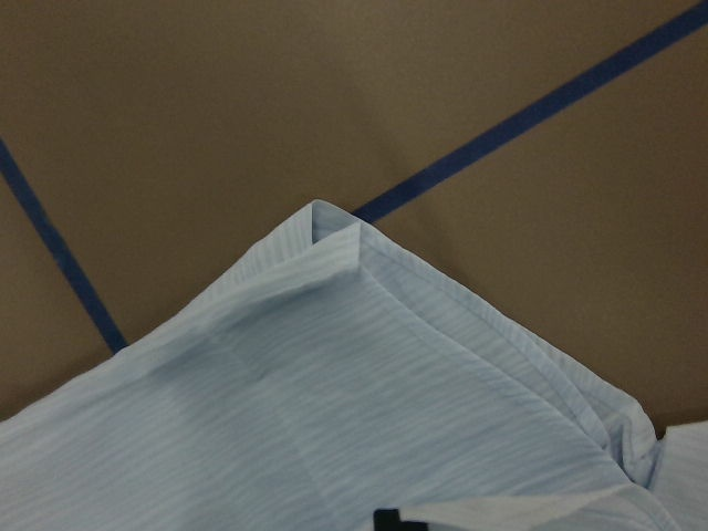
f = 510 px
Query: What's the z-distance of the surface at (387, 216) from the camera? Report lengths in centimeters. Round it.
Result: ~25 centimeters
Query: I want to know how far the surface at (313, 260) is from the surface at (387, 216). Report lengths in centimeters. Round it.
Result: ~4 centimeters
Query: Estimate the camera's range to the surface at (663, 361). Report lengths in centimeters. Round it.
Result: ~24 centimeters
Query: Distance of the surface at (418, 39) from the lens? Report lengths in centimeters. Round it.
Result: ~24 centimeters
